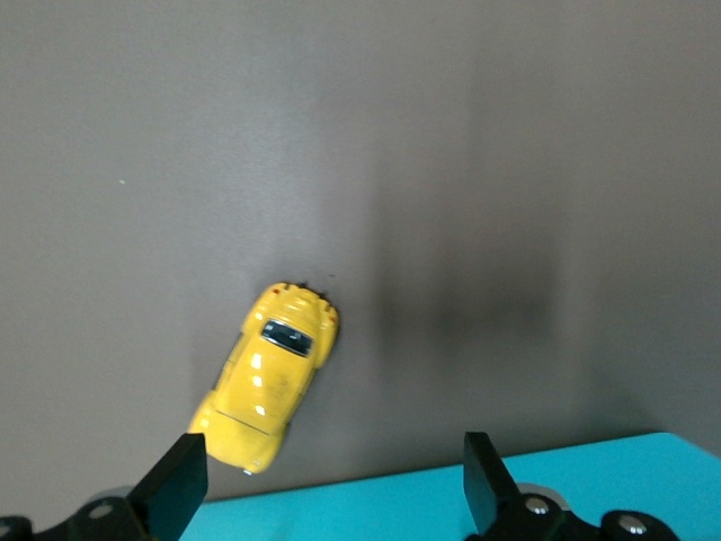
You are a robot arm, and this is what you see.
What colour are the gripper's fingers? The gripper's fingers are black.
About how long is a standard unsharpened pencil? About 19 cm
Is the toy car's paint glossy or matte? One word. Glossy
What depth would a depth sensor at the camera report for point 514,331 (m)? 0.250m.
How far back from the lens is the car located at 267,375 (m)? 0.208m.
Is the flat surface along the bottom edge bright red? No, the flat surface along the bottom edge is bright blue.
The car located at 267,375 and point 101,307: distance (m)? 0.104m.
